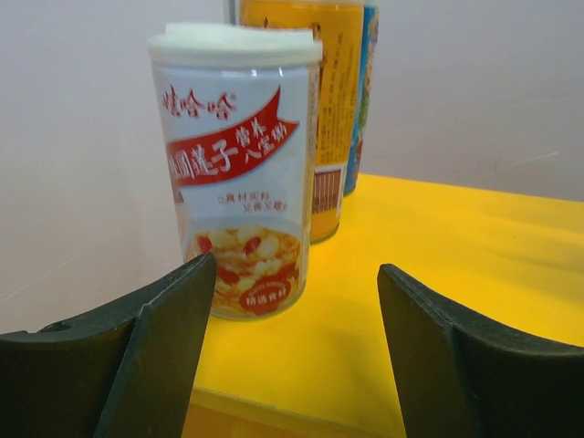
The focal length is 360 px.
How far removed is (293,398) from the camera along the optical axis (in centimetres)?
13.9

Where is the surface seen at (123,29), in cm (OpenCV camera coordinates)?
(-18.9, -20.9, 38.2)

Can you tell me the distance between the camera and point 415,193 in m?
0.299

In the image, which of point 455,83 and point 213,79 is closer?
point 213,79

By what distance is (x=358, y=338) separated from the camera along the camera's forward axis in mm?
166

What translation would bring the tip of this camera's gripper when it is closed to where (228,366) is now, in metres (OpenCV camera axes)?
(-0.028, 0.042, 0.001)

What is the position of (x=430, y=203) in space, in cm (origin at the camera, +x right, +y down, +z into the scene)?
(10.6, -1.5, 28.4)

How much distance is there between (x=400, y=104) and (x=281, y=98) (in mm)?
439

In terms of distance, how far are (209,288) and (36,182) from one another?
297 millimetres

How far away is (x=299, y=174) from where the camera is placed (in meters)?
0.145

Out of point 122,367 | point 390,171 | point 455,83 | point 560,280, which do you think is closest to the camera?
point 122,367

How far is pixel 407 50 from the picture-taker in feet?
1.572

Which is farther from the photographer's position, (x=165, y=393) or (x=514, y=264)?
(x=514, y=264)

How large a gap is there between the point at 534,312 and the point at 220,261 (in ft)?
0.532

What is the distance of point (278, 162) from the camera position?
13.6 centimetres

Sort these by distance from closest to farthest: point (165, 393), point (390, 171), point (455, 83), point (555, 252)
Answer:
1. point (165, 393)
2. point (555, 252)
3. point (455, 83)
4. point (390, 171)

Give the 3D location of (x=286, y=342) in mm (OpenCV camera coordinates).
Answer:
(-5, 55, 162)

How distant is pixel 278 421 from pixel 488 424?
9.1 cm

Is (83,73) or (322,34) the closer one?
(322,34)

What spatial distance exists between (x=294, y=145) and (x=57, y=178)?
1.061ft

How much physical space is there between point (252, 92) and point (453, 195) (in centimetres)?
23.1

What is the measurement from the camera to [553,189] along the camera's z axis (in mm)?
491

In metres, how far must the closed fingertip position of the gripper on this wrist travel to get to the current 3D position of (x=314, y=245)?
0.080

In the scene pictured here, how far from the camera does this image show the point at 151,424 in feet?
0.292

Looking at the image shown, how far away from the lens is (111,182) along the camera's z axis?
413 mm

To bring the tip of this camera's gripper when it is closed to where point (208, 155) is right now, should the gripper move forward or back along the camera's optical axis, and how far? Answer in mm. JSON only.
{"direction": "back", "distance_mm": 21}

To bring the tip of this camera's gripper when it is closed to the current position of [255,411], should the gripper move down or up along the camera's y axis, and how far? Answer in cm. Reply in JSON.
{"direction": "down", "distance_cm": 5.5}
